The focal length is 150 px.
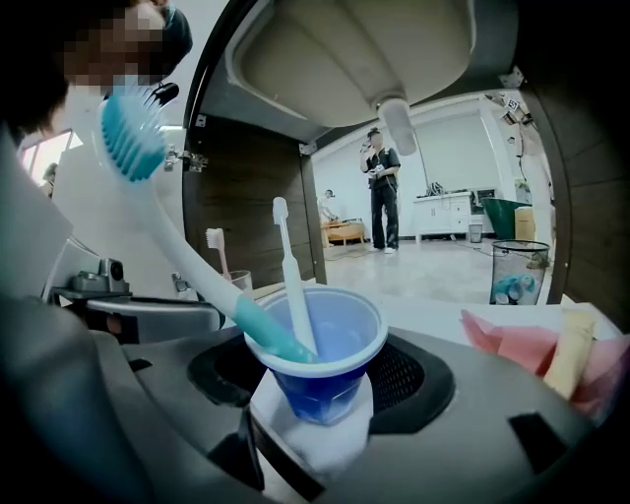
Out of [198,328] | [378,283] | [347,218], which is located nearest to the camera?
[198,328]

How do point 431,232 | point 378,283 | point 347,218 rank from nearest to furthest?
point 378,283 < point 431,232 < point 347,218

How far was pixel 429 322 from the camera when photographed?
177 millimetres

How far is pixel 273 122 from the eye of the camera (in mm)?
392

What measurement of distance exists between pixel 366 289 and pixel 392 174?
5.431 feet

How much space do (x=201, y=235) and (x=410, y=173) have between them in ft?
12.558

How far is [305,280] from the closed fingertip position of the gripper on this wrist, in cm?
43.8

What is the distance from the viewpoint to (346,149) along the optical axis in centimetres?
366.6

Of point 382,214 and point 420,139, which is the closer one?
point 382,214

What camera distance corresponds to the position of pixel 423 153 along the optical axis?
2.507m

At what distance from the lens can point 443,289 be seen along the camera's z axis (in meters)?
0.644

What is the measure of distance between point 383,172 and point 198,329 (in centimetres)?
215.6

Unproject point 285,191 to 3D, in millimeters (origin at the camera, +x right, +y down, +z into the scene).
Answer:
(-102, -204, 484)

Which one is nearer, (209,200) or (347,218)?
(209,200)

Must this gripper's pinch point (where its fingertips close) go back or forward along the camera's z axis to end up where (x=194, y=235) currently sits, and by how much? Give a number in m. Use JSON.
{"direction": "forward", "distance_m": 0.182}

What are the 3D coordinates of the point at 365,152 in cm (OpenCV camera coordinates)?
(71.6, -142.9, 185.9)

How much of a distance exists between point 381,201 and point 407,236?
5.565 feet

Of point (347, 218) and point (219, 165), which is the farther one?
point (347, 218)

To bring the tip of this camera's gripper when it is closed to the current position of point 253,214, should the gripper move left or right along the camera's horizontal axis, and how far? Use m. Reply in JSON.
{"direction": "left", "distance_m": 0.171}

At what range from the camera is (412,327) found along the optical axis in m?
0.178

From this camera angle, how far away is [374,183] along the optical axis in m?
1.840

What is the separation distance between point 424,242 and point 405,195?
1284 mm

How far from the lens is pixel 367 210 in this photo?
11.952 feet

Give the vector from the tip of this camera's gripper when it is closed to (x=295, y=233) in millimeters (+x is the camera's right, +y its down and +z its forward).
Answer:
(-63, -113, 405)

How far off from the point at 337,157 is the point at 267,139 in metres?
4.276

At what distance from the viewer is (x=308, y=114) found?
279 millimetres

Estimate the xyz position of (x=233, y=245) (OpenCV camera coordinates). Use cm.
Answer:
(-21.4, -1.4, 36.0)
